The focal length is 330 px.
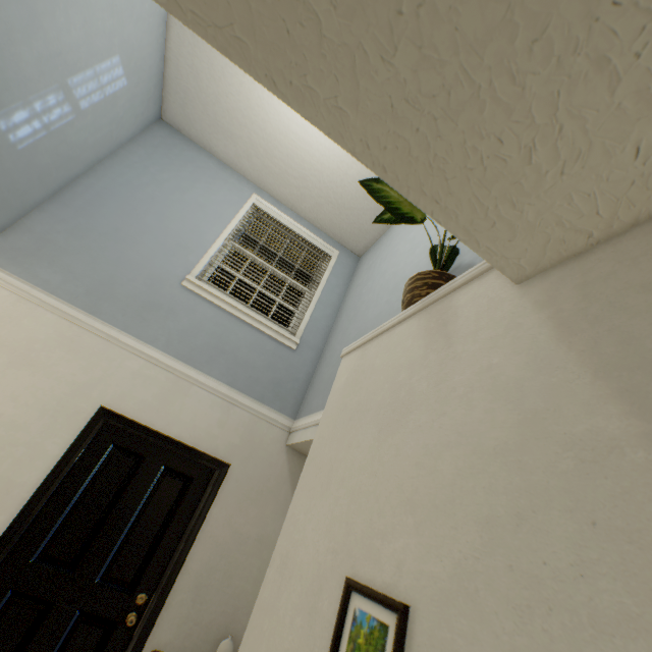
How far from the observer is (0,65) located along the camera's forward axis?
1951mm

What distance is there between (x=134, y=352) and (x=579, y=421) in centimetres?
303

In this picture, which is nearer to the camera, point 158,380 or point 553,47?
point 553,47

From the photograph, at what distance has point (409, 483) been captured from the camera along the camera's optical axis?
2.56 feet

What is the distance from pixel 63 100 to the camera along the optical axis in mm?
2486

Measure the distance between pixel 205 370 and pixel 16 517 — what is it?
1.50 m

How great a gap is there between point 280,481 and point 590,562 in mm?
2841

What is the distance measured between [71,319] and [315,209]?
2.82 metres

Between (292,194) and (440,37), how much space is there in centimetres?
380

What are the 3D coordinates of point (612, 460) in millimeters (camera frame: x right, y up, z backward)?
(406, -191, -461)

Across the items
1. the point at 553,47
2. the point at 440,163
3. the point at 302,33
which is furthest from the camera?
the point at 440,163

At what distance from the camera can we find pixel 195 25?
0.60m

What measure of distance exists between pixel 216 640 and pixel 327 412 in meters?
2.21

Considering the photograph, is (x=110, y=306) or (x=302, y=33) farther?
(x=110, y=306)

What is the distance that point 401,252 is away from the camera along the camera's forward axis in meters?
3.13

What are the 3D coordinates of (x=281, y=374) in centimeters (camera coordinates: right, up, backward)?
(-45, -49, -333)

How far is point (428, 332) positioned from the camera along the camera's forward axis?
1068mm

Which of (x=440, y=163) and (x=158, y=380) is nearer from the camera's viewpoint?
(x=440, y=163)

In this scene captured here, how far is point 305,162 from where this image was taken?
3.68 m

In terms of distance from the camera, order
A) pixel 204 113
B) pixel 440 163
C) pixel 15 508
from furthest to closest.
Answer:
pixel 204 113
pixel 15 508
pixel 440 163

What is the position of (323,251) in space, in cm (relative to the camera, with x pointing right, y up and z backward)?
(-3, 100, -434)

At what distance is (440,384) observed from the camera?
0.88 m

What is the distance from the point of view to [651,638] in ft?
1.15
